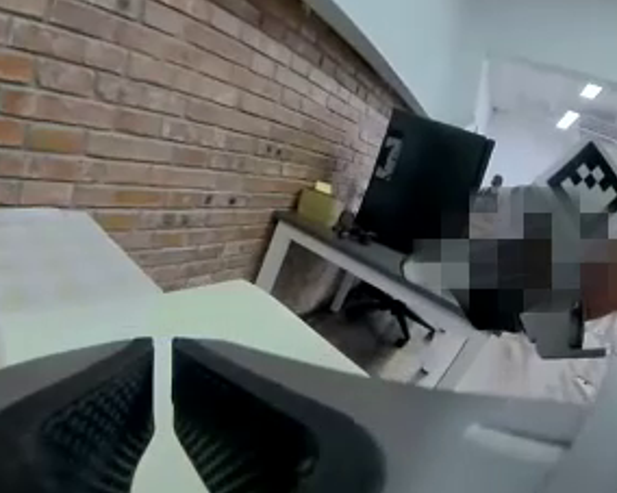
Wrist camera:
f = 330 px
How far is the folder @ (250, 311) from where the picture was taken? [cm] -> About 39.7 centimetres from the camera.
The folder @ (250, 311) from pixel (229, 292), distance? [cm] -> Just about 4.4 centimetres.
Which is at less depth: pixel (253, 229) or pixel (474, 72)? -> Going with pixel (253, 229).
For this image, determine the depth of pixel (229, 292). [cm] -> It's about 41.9 centimetres away.
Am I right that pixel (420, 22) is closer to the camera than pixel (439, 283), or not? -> no
